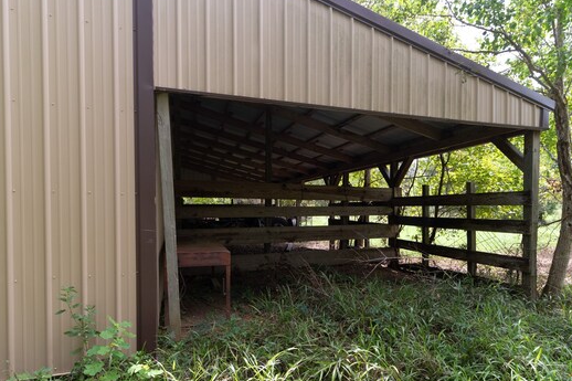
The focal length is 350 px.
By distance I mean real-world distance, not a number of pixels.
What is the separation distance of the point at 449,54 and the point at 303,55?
182 centimetres

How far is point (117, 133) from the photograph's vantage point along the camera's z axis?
2.92m

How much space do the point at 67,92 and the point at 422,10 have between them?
6034mm

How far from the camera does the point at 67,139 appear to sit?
2802mm

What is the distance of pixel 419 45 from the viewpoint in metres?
3.94

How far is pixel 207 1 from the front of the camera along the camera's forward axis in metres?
3.16

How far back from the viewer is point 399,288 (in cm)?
459

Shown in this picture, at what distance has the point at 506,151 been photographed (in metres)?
4.97

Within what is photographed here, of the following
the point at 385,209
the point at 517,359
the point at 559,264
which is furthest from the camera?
the point at 385,209

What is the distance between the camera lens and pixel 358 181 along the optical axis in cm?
1378

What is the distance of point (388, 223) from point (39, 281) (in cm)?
640

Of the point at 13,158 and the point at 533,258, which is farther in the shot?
the point at 533,258

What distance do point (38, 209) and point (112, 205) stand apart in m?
0.50

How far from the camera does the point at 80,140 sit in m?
2.83

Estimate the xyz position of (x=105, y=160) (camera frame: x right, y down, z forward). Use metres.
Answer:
(-1.44, -0.24, 2.89)

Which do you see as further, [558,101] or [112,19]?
[558,101]

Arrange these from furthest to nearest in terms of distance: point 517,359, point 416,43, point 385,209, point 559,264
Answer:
point 385,209, point 559,264, point 416,43, point 517,359

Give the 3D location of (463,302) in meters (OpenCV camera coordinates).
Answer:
(2.08, 1.31, 4.07)

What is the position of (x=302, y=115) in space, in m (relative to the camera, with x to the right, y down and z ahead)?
(0.28, -1.27, 5.95)

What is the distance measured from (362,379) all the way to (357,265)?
4.47 m

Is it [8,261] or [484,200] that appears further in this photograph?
[484,200]

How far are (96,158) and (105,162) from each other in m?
0.07

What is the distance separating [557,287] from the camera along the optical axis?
15.5ft
